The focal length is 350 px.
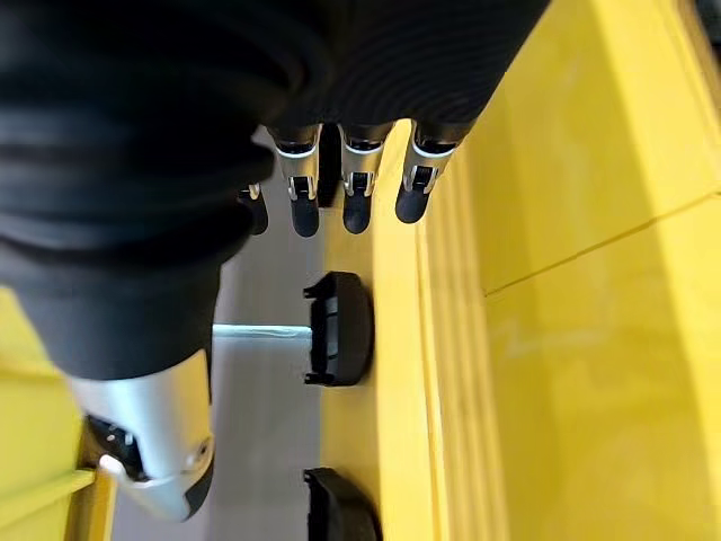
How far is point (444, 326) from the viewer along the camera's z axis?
28.5 cm

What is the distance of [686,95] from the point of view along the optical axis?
1.196ft

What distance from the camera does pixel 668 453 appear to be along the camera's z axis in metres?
0.362

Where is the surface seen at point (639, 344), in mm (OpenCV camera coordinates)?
(330, 63, 397)

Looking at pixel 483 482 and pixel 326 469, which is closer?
pixel 483 482

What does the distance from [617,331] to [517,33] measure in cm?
47.0

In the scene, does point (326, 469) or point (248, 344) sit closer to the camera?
point (326, 469)

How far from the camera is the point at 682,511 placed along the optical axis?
1.123 feet

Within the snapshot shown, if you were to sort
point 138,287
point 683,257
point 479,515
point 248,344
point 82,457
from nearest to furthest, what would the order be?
point 138,287 → point 479,515 → point 683,257 → point 82,457 → point 248,344

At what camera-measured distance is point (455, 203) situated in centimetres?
31.2

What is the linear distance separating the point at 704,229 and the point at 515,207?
0.266m

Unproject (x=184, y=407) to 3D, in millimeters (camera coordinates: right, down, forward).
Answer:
(-32, 24, 71)

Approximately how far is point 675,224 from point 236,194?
483 millimetres

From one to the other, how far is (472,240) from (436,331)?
88 millimetres

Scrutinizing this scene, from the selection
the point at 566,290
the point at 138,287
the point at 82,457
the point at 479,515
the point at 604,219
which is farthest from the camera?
the point at 82,457

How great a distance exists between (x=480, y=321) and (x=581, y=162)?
1.108 feet

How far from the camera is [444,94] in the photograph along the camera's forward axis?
78mm

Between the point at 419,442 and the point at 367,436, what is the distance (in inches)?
5.10

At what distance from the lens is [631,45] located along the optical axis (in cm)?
41.8

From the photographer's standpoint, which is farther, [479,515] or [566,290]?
[566,290]

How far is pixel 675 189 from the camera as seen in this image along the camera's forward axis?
0.372 metres

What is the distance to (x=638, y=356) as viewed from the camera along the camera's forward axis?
1.304ft

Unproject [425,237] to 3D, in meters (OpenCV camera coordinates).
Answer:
(0.069, -0.042, 0.298)
